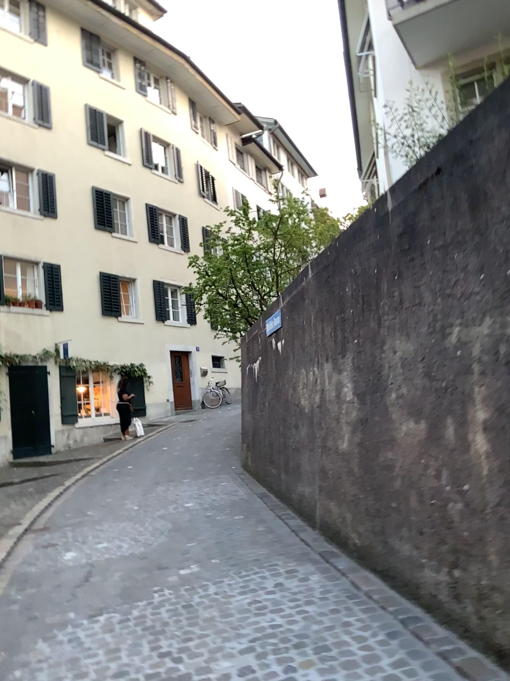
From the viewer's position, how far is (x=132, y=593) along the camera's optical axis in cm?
400

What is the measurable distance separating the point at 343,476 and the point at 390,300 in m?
1.54

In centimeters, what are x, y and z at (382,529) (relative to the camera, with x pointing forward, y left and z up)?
(371, -84, -128)

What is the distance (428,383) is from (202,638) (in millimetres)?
1916

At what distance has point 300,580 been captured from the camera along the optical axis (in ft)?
12.7

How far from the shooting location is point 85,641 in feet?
11.0

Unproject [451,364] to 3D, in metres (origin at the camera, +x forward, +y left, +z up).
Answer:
(2.96, -1.03, -0.16)

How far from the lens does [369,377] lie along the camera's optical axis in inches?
157

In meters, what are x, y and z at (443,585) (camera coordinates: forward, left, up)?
(2.95, -0.99, -1.31)

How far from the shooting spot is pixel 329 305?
4.84 meters

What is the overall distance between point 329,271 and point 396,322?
4.50 ft

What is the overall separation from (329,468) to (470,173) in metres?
2.77

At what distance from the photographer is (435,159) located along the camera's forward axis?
3.10m

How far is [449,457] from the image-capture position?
9.71ft

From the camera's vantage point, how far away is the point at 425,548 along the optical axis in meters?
3.16

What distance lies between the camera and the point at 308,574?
3.94 m

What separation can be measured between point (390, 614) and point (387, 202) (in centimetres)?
251

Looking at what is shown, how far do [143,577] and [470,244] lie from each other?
3346 mm
